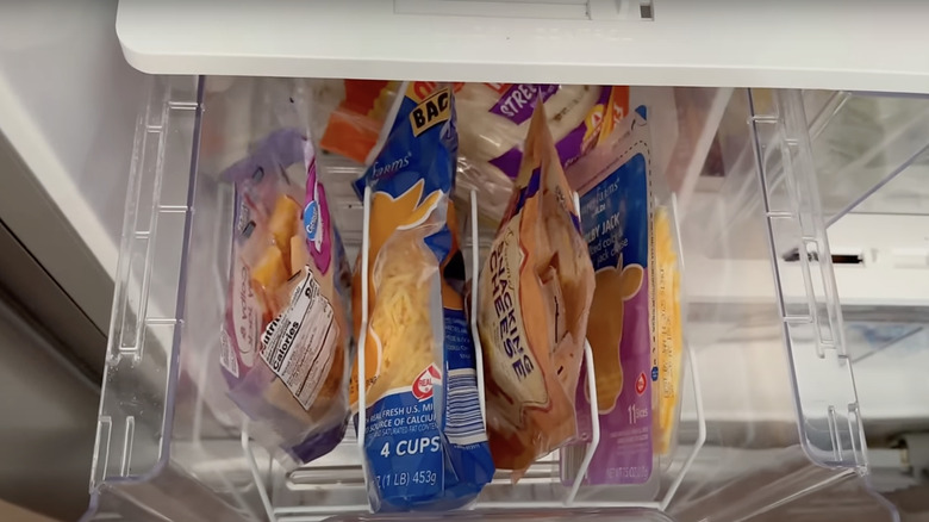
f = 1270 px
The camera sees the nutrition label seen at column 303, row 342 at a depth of 0.674 meters.
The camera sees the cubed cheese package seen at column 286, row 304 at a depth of 0.673 meters.
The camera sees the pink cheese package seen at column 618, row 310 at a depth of 0.722 meters.
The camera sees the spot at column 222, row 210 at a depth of 0.726 meters.
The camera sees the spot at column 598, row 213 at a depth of 0.759 meters.
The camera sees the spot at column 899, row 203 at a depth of 0.894 meters.
